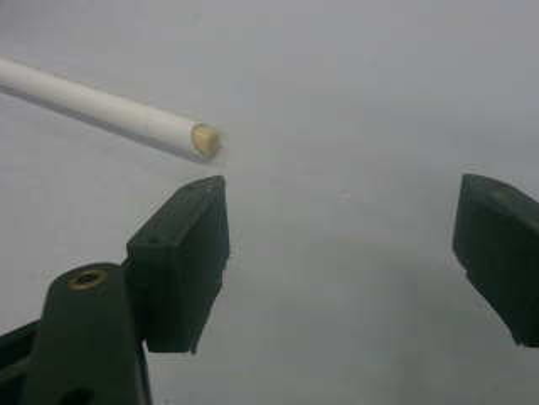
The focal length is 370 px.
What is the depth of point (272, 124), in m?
0.159
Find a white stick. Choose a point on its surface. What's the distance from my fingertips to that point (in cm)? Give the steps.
Where the fingertips would meet: at (345, 223), depth ~ 11.2 cm
White stick: at (86, 102), depth ~ 16.2 cm
Ahead = object depth - fingertip depth = 16.2 - 11.2 = 5.0 cm
Right of the fingertips ~ -11.1 cm
Down from the fingertips ~ -5.1 cm
Total distance = sqrt(ahead**2 + right**2 + down**2) = sqrt(5.0**2 + (-11.1)**2 + (-5.1)**2) = 13.2 cm
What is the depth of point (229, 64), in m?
0.176
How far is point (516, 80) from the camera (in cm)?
16.0
